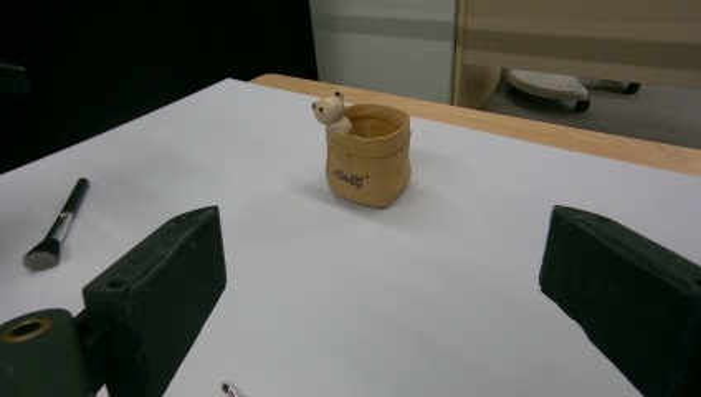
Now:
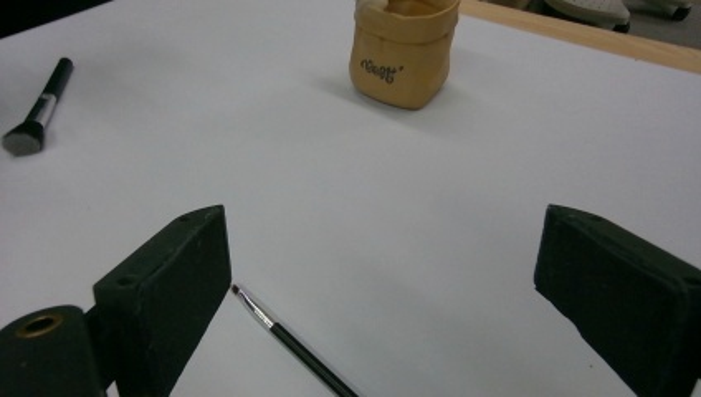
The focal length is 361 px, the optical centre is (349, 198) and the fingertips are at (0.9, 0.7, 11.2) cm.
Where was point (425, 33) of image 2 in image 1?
[383, 150]
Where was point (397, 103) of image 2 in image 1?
[368, 203]
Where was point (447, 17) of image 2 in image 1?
[400, 135]
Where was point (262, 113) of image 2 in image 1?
[251, 218]
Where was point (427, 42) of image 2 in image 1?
[386, 155]
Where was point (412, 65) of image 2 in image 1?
[376, 174]
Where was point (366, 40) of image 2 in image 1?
[336, 156]
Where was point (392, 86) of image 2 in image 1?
[362, 190]
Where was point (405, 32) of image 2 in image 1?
[367, 149]
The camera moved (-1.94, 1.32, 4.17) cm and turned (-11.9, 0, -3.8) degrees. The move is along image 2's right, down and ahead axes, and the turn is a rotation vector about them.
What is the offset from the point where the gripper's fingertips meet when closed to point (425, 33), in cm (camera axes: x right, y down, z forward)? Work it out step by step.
Match in image 1: (383, 150)
Lens distortion: small
Without the rotation = (383, 150) rotated by (11.9, 0, 3.8) degrees = (391, 73)
Disparity in y = 73 - 33 = 40 px
Pixels from centre = 73 - 198 = -125 px
Depth = (focal length * move down - pixels from centre * move ahead) / disparity = (361 * 1.32 - (-125) * 4.17) / 40 = (476.52 - (-521.25)) / 40 = 997.77 / 40 = 24.9 cm
Right of the camera = (x - centre x) * depth / focal length = (425 - 349) * 24.9 / 361 = 5.2 cm
Down from the camera = (y - centre y) * depth / focal length = (33 - 198) * 24.9 / 361 = -11.4 cm
From the fingertips = (right, down, depth) - fingertips = (5.2, -11.4, 24.9) - (0.9, 0.7, 11.2) = (4.3, -12.1, 13.7) cm
Would the fingertips close on that exact spot? no
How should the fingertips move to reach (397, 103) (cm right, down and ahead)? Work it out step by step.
Match in image 1: (368, 203)
Lens distortion: small
Without the rotation = (368, 203) rotated by (11.9, 0, 3.8) degrees = (370, 128)
Disparity in x = 370 - 397 = -27 px
Pixels from centre = 370 - 349 = 21 px
Depth = (focal length * move right - pixels from centre * move ahead) / disparity = (361 * (-1.94) - 21 * 4.17) / (-27) = (-700.34 - 87.57) / (-27) = -787.91 / (-27) = 29.2 cm
Right of the camera = (x - centre x) * depth / focal length = (397 - 349) * 29.2 / 361 = 3.9 cm
Down from the camera = (y - centre y) * depth / focal length = (103 - 198) * 29.2 / 361 = -7.7 cm
From the fingertips = (right, down, depth) - fingertips = (3.9, -7.7, 29.2) - (0.9, 0.7, 11.2) = (3.0, -8.4, 18.0) cm
Would the fingertips close on that exact spot? no
